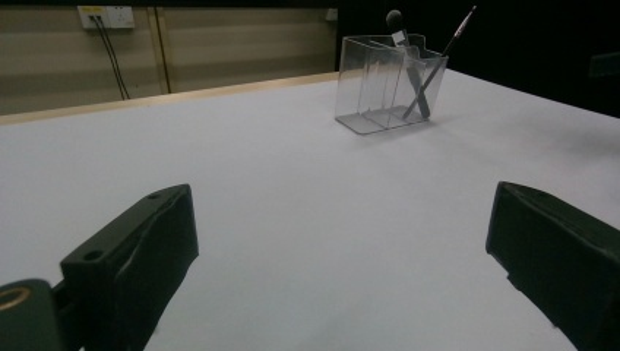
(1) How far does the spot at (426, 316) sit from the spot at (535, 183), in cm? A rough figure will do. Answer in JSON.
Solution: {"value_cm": 22}
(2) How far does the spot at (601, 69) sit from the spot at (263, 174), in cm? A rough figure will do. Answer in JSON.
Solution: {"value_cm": 41}
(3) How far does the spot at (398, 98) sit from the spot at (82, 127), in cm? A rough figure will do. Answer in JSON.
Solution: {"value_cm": 35}
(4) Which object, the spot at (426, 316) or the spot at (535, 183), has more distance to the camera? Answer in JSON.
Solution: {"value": "spot at (535, 183)"}
